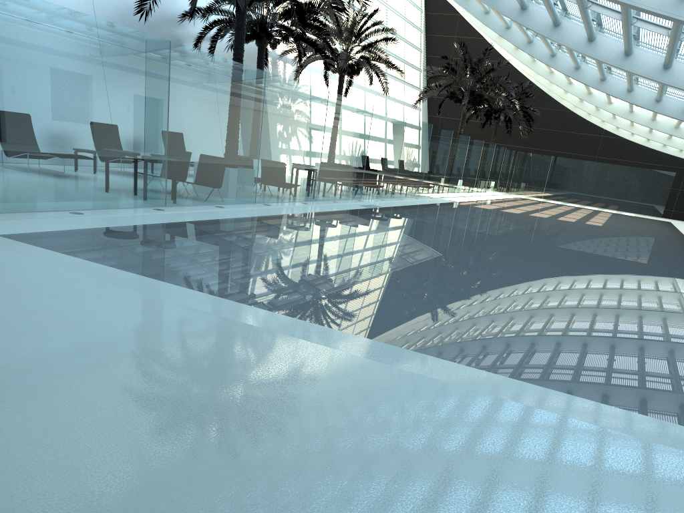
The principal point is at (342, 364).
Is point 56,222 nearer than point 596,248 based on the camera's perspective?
Yes

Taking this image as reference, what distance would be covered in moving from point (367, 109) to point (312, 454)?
15.6 meters

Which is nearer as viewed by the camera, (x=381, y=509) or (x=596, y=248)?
(x=381, y=509)

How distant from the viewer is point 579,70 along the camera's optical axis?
19904 mm

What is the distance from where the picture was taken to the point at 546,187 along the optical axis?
37.3m

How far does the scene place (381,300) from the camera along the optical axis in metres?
6.25

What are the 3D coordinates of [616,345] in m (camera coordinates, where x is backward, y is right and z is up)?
(-5.84, 2.75, 0.19)

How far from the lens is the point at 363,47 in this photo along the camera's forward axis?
22.7 meters

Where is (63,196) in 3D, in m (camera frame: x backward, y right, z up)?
(-8.47, -4.05, 2.46)

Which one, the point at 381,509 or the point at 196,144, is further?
the point at 196,144

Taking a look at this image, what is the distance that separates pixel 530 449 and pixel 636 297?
643cm

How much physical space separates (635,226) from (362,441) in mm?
25591

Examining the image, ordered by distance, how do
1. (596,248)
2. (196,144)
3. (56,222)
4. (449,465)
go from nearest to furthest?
(449,465), (56,222), (196,144), (596,248)

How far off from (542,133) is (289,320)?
3819cm

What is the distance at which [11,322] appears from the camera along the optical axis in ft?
13.2

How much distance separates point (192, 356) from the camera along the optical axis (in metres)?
3.89

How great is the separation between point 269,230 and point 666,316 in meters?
6.09

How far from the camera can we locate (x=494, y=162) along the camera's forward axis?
106 ft

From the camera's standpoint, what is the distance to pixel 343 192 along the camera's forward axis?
54.4 ft

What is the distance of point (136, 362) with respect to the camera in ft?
12.0

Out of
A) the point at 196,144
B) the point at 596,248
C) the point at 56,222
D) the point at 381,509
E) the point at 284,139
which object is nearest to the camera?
the point at 381,509

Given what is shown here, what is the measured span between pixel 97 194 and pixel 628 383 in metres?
7.95

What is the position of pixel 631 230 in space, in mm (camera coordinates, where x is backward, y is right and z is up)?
(-22317, 11097, 5164)
